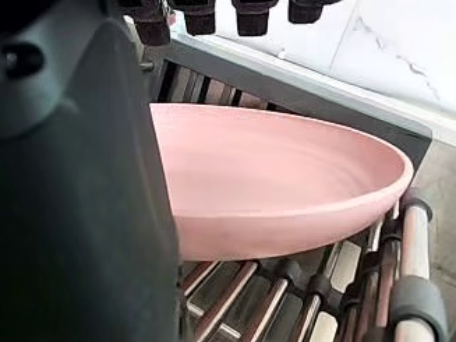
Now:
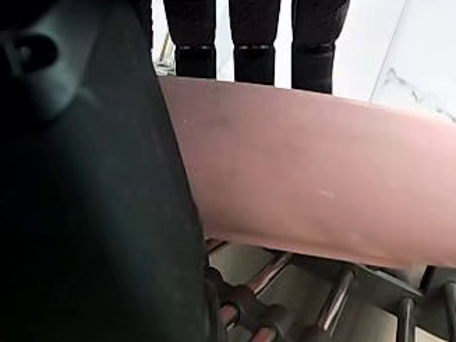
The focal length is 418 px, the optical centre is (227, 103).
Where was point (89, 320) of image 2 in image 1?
on the gripper
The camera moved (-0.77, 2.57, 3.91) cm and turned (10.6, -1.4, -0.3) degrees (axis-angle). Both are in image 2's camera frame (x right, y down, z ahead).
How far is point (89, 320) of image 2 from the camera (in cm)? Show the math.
Match in image 1: it moves with the camera, so can't triangulate
Estimated depth ≈ 5.2 cm
